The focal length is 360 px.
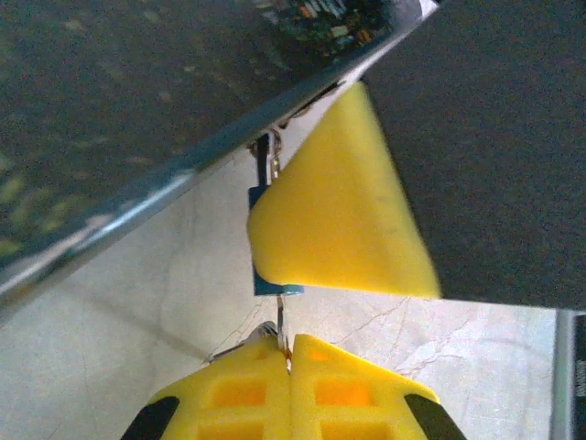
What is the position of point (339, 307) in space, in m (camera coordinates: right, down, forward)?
(0.023, 0.038, 0.160)

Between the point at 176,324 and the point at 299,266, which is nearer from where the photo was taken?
the point at 299,266

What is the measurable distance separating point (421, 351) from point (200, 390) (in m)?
0.156

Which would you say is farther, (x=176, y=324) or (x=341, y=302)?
(x=341, y=302)

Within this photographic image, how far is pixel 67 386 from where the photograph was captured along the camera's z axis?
0.089m

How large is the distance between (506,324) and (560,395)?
0.091m

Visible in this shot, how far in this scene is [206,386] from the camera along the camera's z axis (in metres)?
0.067

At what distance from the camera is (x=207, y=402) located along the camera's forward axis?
64 mm

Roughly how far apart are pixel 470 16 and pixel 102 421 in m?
0.113

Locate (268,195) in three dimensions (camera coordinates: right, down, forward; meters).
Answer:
(-0.004, -0.005, 0.071)

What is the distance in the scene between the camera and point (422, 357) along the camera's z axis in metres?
0.189

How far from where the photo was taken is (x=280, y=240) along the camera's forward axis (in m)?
0.068

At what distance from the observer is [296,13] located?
0.235ft

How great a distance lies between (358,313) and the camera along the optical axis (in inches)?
6.57

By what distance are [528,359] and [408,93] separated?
0.312 meters

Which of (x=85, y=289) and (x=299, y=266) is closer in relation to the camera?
(x=299, y=266)

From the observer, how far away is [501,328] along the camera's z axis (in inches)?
10.34
